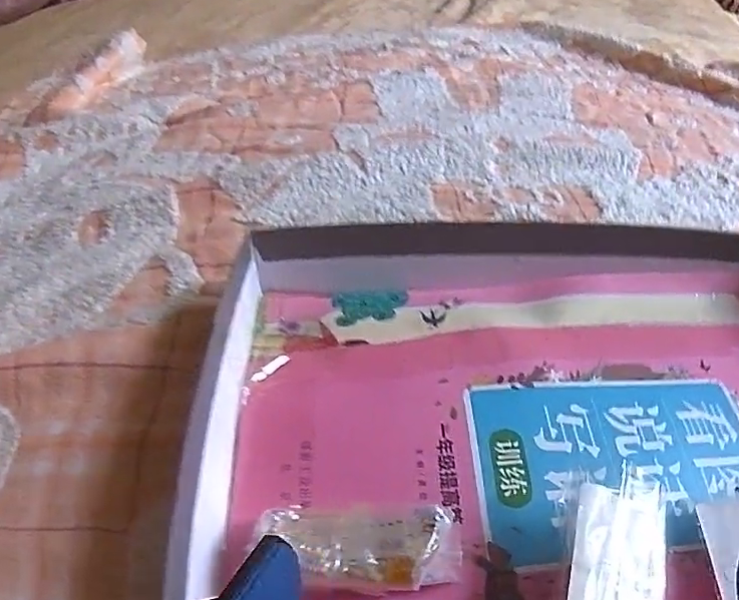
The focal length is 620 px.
Query: What distance separates the spot at 508,206 from the camera?
A) 0.368 m
B) 0.202 m
C) 0.668 m
D) 1.214 m
Result: A
Query: What depth would a depth sensor at the camera report for the orange-and-white quilted bed at 16,348?
A) 0.947 m
B) 1.721 m
C) 0.286 m
D) 0.521 m
Result: C
Query: Give the depth of the spot at 51,431 relative to the camera.
A) 0.248 m
B) 0.169 m
Result: A
Query: Find the depth of the spot at 533,528.
A) 0.201 m
B) 0.426 m
Result: A
Query: For the spot at 589,171 and the spot at 122,274, which is farther from the camera?
A) the spot at 122,274
B) the spot at 589,171
Result: B
Query: How far apart, point to point, are the orange-and-white quilted bed at 16,348 and the spot at 122,274?
A) 0.039 m
B) 0.073 m
Result: B
Query: camera to the spot at 15,444 distance pls
A) 0.363 m
B) 0.244 m
Result: B
Query: What's the camera's distance to the spot at 73,239?
A) 0.219 m
B) 0.363 m
Result: B
